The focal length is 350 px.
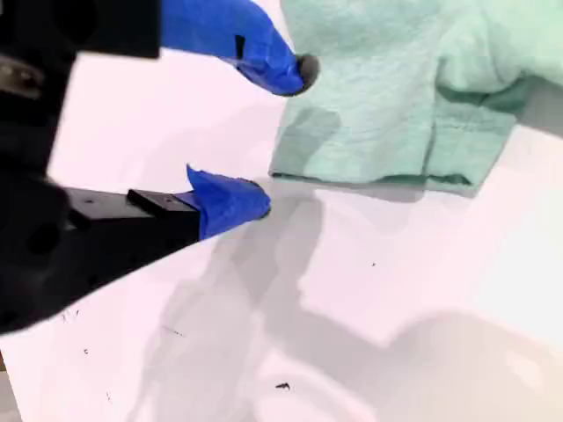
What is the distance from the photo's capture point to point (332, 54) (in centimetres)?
14.8

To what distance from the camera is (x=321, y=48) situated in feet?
0.50
